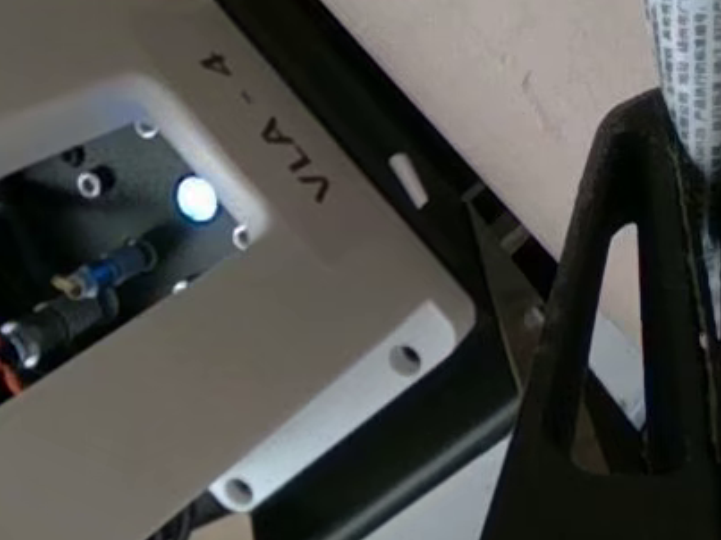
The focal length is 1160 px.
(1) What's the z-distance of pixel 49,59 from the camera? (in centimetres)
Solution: 34.2
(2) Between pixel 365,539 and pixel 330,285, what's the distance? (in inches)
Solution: 4.7
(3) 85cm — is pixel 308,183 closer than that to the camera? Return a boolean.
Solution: True
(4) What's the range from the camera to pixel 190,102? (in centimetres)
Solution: 37.1
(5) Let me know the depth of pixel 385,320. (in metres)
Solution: 0.371
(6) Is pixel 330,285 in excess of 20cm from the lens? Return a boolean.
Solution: True
